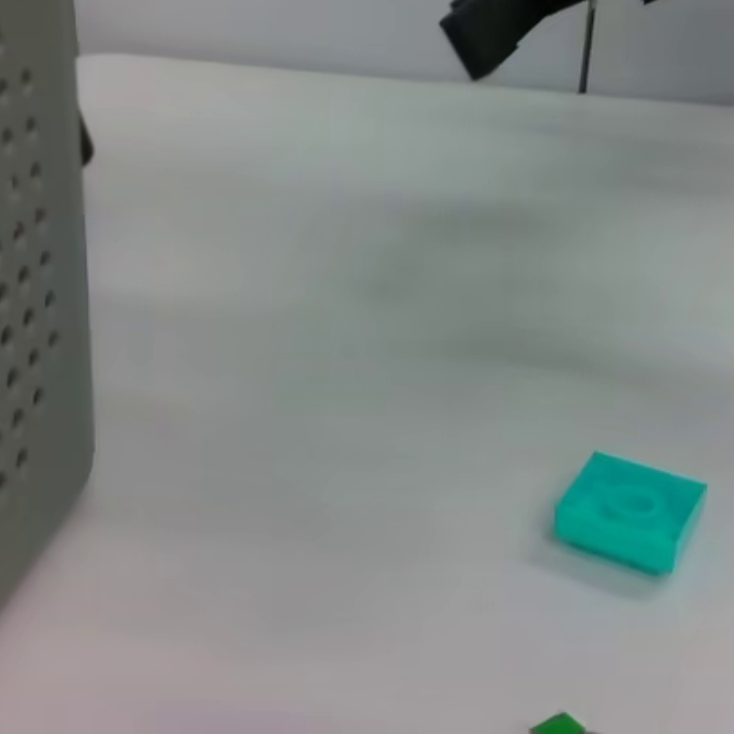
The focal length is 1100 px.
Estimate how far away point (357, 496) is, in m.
0.306
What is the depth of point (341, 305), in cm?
42.2
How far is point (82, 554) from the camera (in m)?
0.280
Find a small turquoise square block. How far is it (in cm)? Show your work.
Location: (630, 513)
Edge pixels: (569, 489), (689, 533)
Apparent size = √((689 - 569)² + (533 - 489)²) = 128 px
Real size ≈ 3.1 cm
Depth = focal length × real size / apparent size = 1100 × 3.1 / 128 = 26.6 cm
